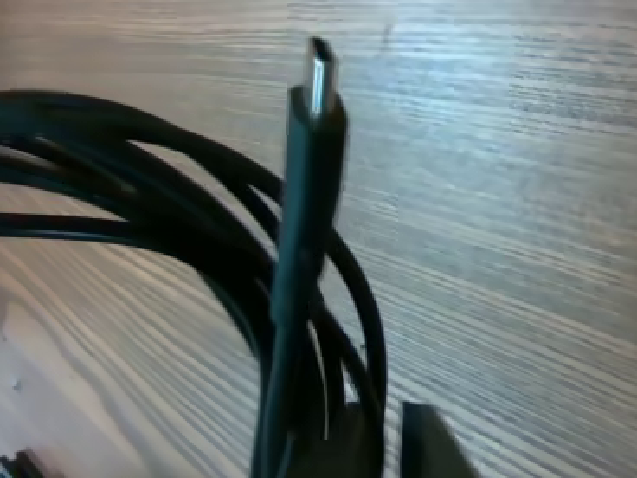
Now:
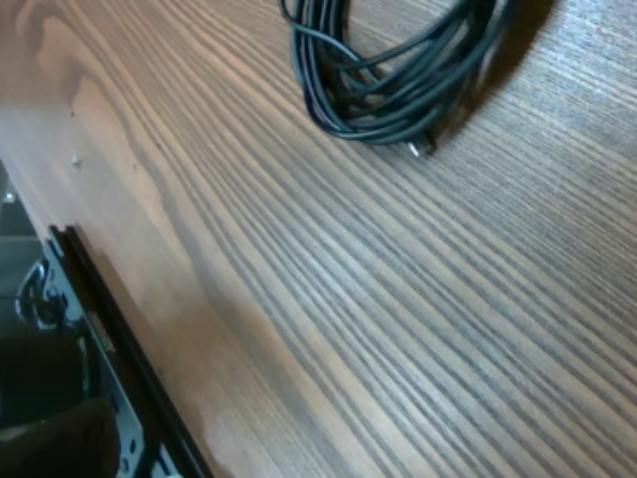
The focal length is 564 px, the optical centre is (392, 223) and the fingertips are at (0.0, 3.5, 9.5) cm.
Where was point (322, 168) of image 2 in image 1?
[237, 343]
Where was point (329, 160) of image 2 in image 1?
[241, 334]
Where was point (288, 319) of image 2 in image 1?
out of view
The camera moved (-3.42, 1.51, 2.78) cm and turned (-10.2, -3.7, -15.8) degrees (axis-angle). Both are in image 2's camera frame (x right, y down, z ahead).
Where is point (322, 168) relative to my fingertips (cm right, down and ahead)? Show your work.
Same point in image 1: (237, 343)
Lens distortion: small
Corrected for the turn = (237, 343) rotated by (10.2, 3.7, 15.8) degrees = (265, 201)
Parallax in x = 265 - 322 = -57 px
Pixels from centre = 265 - 392 = -127 px
Depth = (focal length · move right - pixels from centre · move ahead) / parallax = (564 · (-3.42) - (-127) · 2.78) / (-57) = (-1928.88 - (-353.06)) / (-57) = -1575.82 / (-57) = 27.6 cm
Right of the camera = (x - centre x) · depth / focal length = (322 - 392) · 27.6 / 564 = -3.4 cm
Down from the camera = (y - centre y) · depth / focal length = (168 - 223) · 27.6 / 564 = -2.7 cm
Offset = (right, down, depth) - fingertips = (-3.4, -2.7, 27.6) - (0.0, 3.5, 9.5) = (-3.4, -6.2, 18.1) cm
If I closed now, would that point be between the fingertips? no
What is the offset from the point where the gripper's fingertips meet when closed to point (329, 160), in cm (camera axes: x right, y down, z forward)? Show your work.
Same point in image 1: (241, 334)
Lens distortion: small
Corrected for the turn = (241, 334) rotated by (10.2, 3.7, 15.8) degrees = (271, 194)
Parallax in x = 271 - 329 = -58 px
Pixels from centre = 271 - 392 = -121 px
Depth = (focal length · move right - pixels from centre · move ahead) / parallax = (564 · (-3.42) - (-121) · 2.78) / (-58) = (-1928.88 - (-336.38)) / (-58) = -1592.5 / (-58) = 27.5 cm
Right of the camera = (x - centre x) · depth / focal length = (329 - 392) · 27.5 / 564 = -3.1 cm
Down from the camera = (y - centre y) · depth / focal length = (160 - 223) · 27.5 / 564 = -3.1 cm
Offset = (right, down, depth) - fingertips = (-3.1, -3.1, 27.5) - (0.0, 3.5, 9.5) = (-3.1, -6.6, 18.0) cm
If I closed now, would that point be between the fingertips? no
